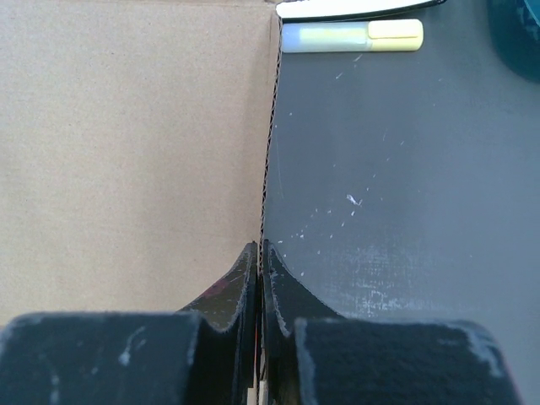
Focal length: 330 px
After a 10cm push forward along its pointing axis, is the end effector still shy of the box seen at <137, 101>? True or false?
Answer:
true
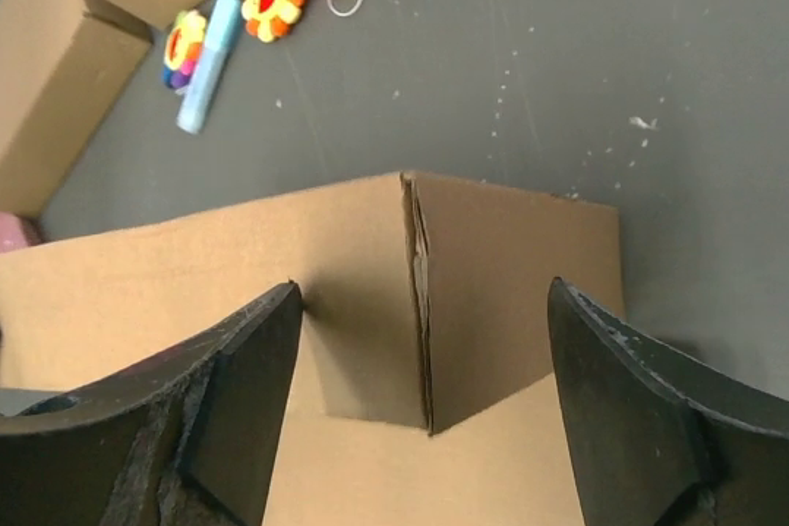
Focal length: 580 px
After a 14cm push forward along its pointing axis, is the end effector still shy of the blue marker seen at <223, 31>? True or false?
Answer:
true
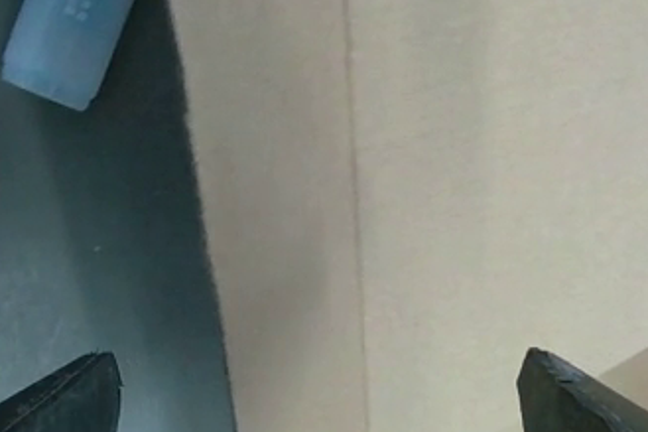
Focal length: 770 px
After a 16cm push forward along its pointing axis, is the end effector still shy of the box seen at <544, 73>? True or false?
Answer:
false
